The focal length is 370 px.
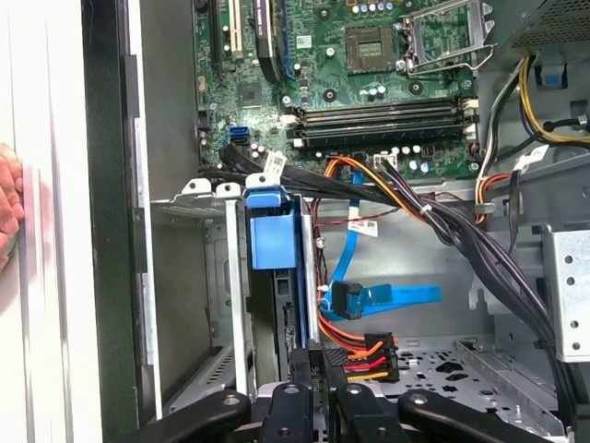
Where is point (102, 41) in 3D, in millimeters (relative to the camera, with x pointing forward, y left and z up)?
(175, 92, 89)

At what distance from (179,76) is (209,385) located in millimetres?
224

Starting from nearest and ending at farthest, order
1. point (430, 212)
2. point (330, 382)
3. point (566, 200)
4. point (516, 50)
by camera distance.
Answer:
point (330, 382) → point (566, 200) → point (430, 212) → point (516, 50)

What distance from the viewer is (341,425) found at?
103mm

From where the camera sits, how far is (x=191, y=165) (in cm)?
29.1

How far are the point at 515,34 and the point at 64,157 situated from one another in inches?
16.05

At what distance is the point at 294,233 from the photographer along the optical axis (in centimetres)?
18.5

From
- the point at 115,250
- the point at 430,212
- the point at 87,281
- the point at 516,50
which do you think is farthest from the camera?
the point at 87,281

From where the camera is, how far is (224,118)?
1.074ft

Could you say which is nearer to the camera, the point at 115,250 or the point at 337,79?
the point at 115,250

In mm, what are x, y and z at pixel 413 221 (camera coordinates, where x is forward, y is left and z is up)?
(332, -110, 4)

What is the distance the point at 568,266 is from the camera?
0.551ft

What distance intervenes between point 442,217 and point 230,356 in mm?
191

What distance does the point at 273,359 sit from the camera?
0.19m

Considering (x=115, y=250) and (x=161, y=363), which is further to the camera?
(x=161, y=363)

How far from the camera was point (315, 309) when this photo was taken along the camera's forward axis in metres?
0.19

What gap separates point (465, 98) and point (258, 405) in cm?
29.4

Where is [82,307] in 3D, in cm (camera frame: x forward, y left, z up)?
(35.6, 20.6, -8.1)

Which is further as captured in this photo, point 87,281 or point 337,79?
point 87,281

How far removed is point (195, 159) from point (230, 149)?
4.8 centimetres

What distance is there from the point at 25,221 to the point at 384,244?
1.158ft

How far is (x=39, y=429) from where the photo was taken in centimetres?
35.5

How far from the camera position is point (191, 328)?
27.8 centimetres
